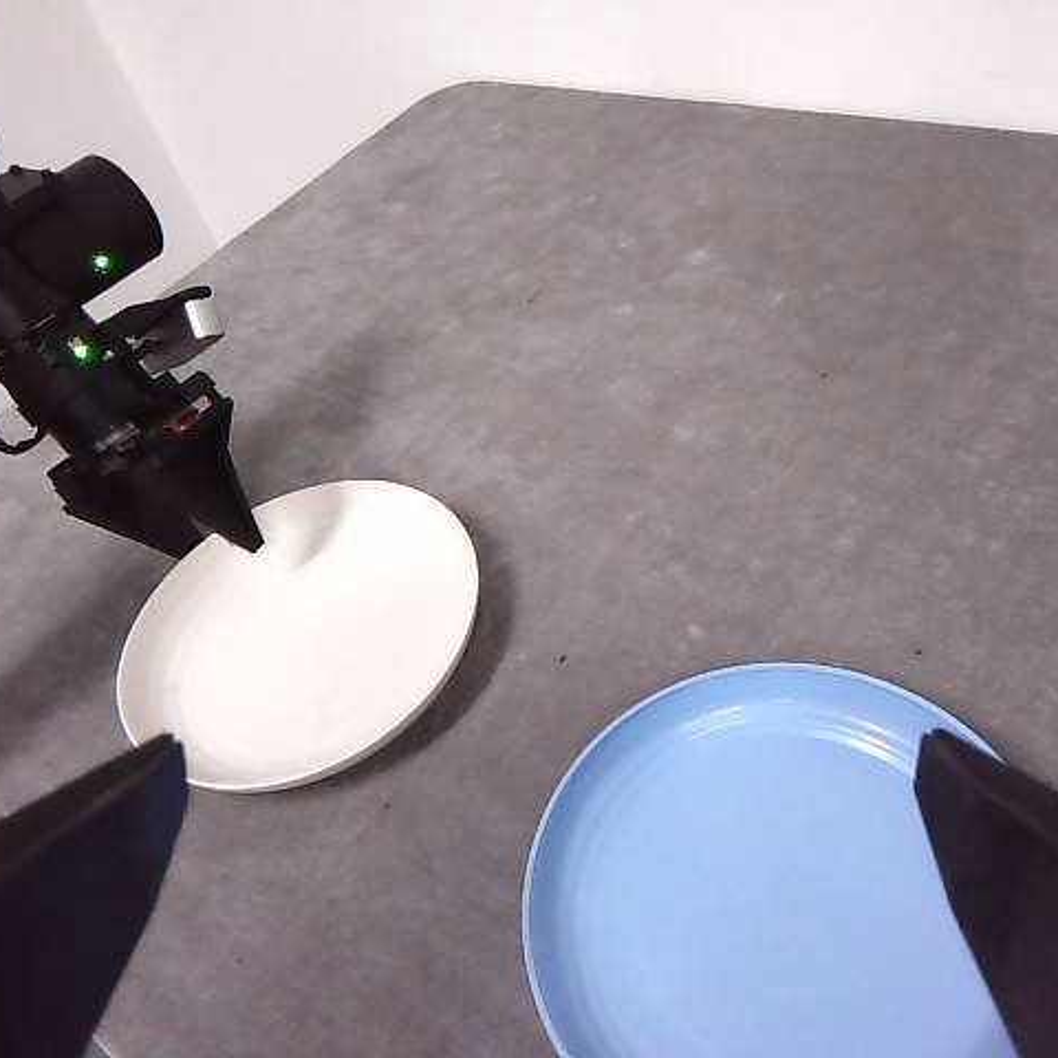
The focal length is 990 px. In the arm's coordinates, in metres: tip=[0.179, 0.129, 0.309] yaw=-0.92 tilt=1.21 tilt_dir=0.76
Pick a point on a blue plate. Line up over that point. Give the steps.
Blue plate: pixel (774, 869)
Going straight down, the gripper lands: below the picture
Gap right in the picture ~ 0.013 m
Gap up in the picture ~ 0.127 m
Picture right, in the arm's axes = (cos(yaw), sin(yaw)) = (cos(-0.92), sin(-0.92)) = (0.606, -0.796)
Picture up, in the arm's axes = (-sin(yaw), cos(yaw)) = (0.796, 0.606)
Move = gap right * picture right + gap up * picture up = 0.013 * (0.606, -0.796) + 0.127 * (0.796, 0.606) = (0.109, 0.067) m
Goal = tip + move = (0.179, 0.129) + (0.109, 0.067) = (0.288, 0.196) m
Length of the move = sqrt(0.109**2 + 0.067**2) = 0.128 m
Lined up before moving (within 0.02 m)? 0.128 >= 0.02, so no
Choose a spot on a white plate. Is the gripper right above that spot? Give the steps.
White plate: pixel (305, 640)
Going straight down, the gripper lands: below the picture
Gap right in the picture ~ -0.215 m
Gap up in the picture ~ 0.283 m
Picture right, in the arm's axes = (cos(yaw), sin(yaw)) = (cos(-0.92), sin(-0.92)) = (0.606, -0.796)
Picture up, in the arm's axes = (-sin(yaw), cos(yaw)) = (0.796, 0.606)
Move = gap right * picture right + gap up * picture up = -0.215 * (0.606, -0.796) + 0.283 * (0.796, 0.606) = (0.095, 0.343) m
Goal = tip + move = (0.179, 0.129) + (0.095, 0.343) = (0.274, 0.472) m
Length of the move = sqrt(0.095**2 + 0.343**2) = 0.356 m
Lined up (within 0.02 m)? 0.356 >= 0.02, so no
